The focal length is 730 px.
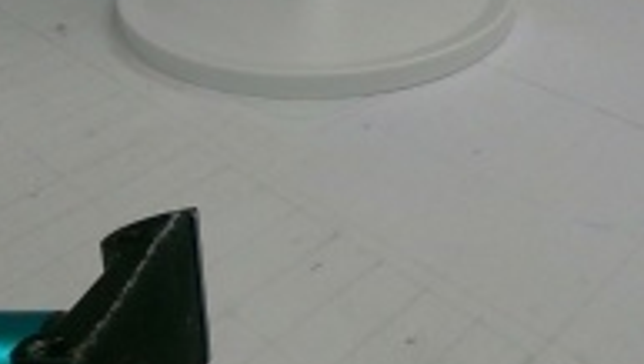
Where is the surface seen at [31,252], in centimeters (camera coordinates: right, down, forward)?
(-9.5, 2.3, 24.5)

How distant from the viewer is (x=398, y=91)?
0.320 metres

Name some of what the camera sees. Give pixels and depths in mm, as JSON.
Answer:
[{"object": "stand", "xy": [315, 5], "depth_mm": 368}]

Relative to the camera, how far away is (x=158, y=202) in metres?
0.263

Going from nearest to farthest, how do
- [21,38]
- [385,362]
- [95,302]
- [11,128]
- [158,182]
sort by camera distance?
[95,302], [385,362], [158,182], [11,128], [21,38]

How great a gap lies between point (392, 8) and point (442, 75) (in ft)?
0.180

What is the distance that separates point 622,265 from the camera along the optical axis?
22.6 centimetres

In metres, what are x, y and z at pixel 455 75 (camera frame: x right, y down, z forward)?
(0.061, -0.048, 0.331)

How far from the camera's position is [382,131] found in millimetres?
294

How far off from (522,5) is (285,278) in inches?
9.33

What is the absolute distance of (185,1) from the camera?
0.378m

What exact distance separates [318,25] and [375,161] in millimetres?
101

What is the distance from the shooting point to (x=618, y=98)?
309mm

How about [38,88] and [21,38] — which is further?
[21,38]

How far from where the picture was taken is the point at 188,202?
10.34 inches

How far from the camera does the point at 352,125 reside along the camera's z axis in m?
0.299

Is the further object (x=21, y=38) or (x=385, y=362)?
(x=21, y=38)

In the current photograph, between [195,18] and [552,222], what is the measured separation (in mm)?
204
